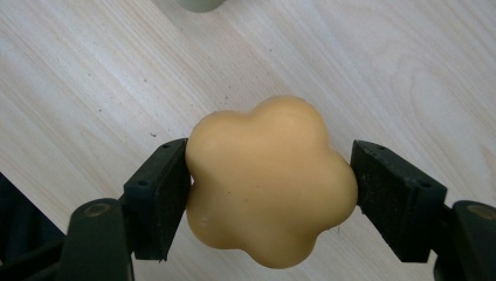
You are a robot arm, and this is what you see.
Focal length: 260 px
### Along the viewing direction, how far away is the orange flower-shaped soap near (274, 191)?
Roughly 75 millimetres

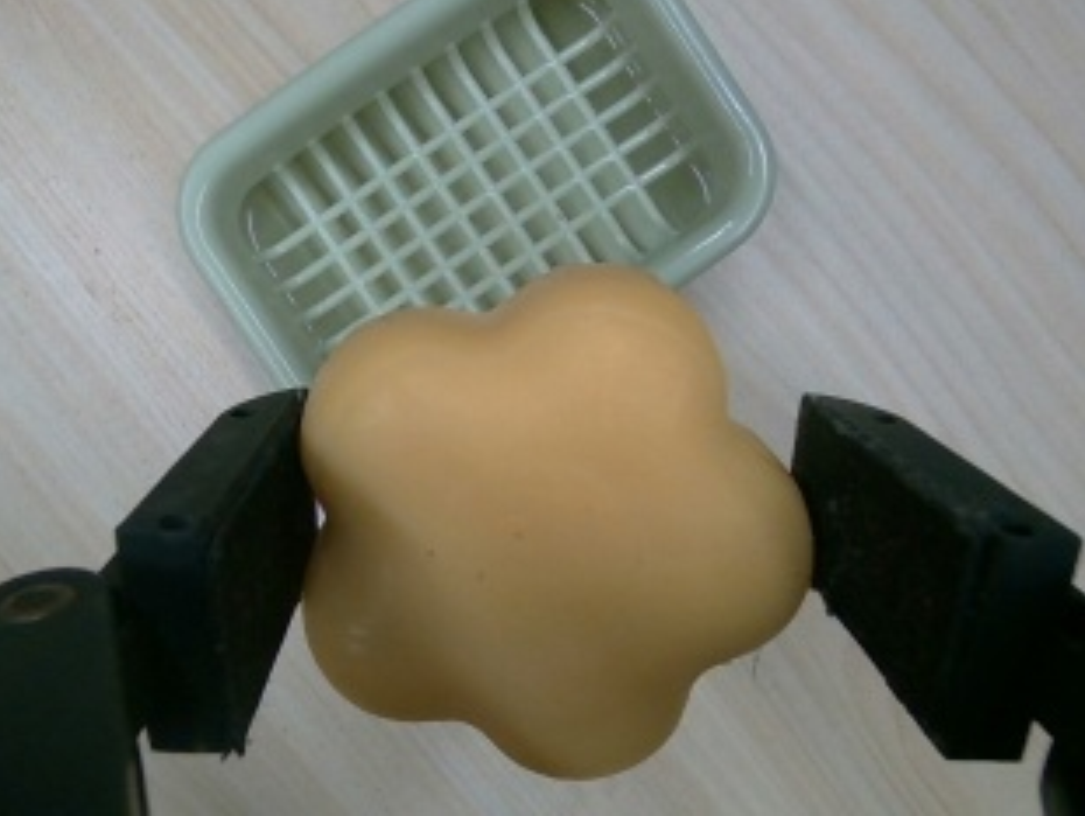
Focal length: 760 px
### Along the viewing direction, how far away is the dish grid near (488, 176)?
Roughly 184 millimetres

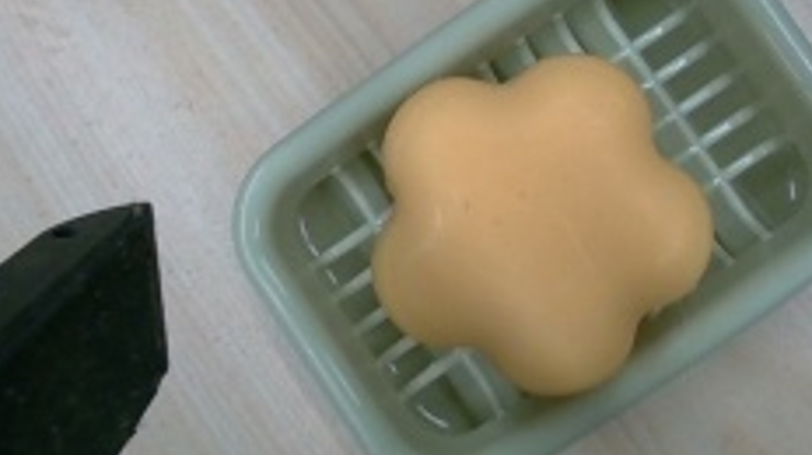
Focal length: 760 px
### Along the viewing direction, how far away is the orange flower-shaped soap near (547, 239)?
Roughly 132 millimetres

